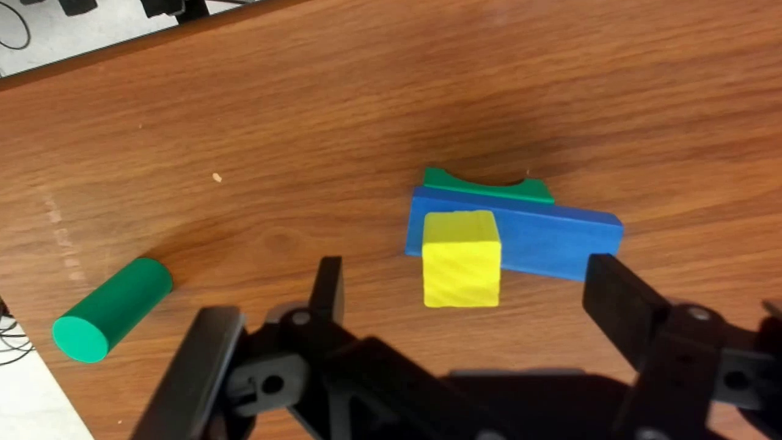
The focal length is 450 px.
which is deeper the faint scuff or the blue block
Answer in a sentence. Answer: Between the blue block and the faint scuff, the one that lies farther from the camera is the faint scuff.
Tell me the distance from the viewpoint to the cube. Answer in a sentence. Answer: The cube sits 16.3 cm from the camera.
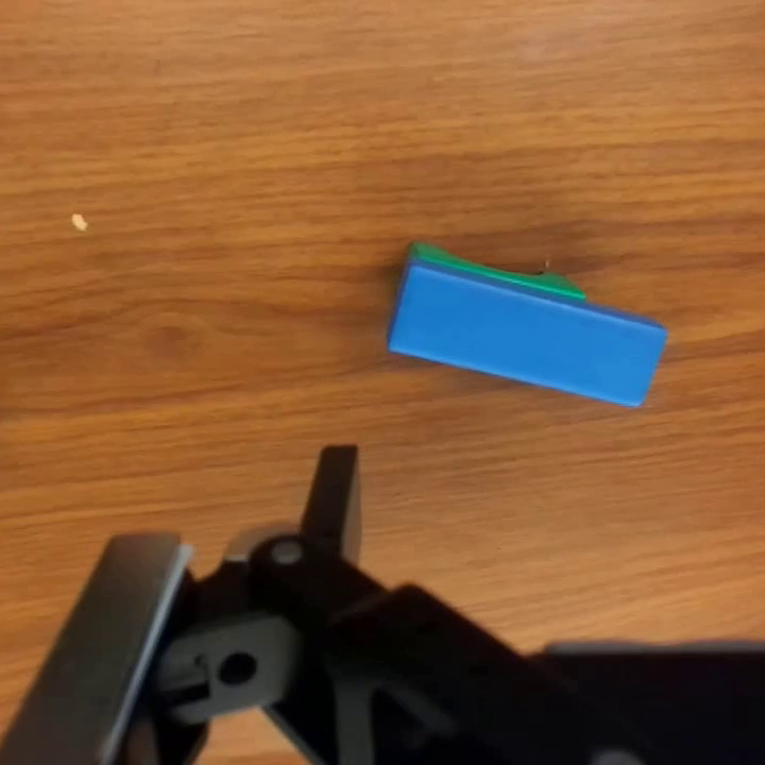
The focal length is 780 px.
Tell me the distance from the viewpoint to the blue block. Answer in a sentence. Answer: The blue block sits 24.8 cm from the camera.
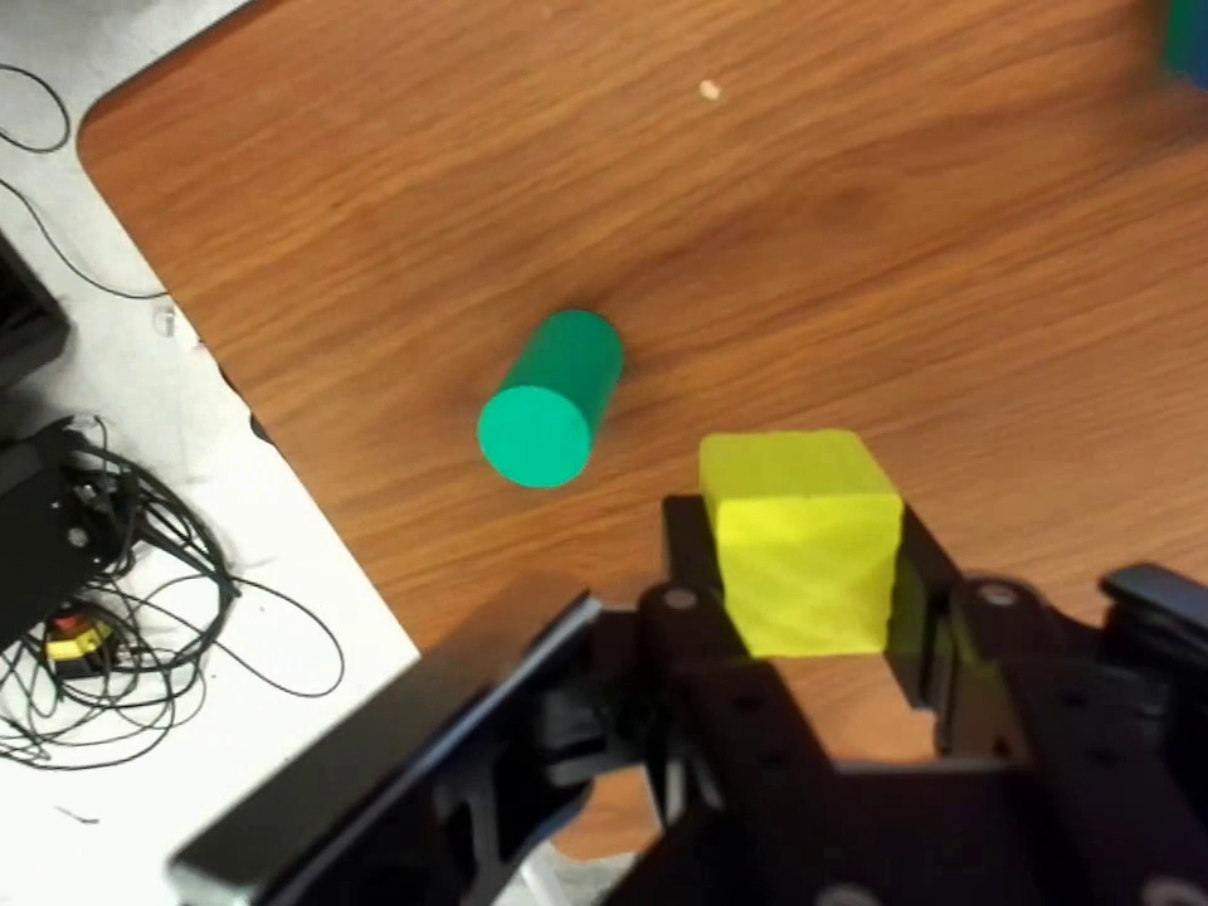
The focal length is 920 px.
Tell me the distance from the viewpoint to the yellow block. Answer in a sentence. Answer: The yellow block sits 15.0 cm from the camera.
